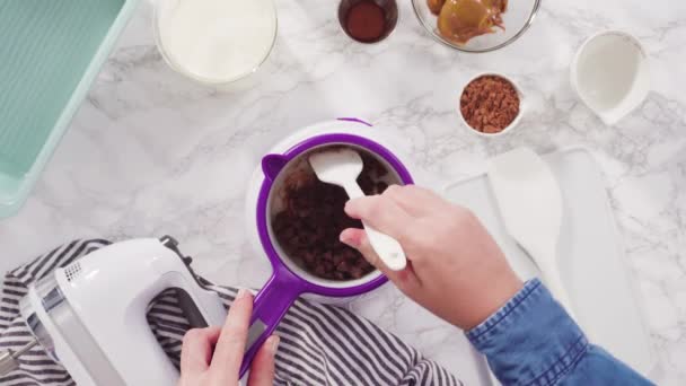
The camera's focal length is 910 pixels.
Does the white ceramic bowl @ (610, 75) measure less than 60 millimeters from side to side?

no

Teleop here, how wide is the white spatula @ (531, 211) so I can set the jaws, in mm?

59 millimeters

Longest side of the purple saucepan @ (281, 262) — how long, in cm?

22.5 centimeters

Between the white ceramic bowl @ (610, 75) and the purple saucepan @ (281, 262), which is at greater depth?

the white ceramic bowl

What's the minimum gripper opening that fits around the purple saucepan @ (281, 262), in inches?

4.7 inches

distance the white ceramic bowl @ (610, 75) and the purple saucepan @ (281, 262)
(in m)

0.383 meters

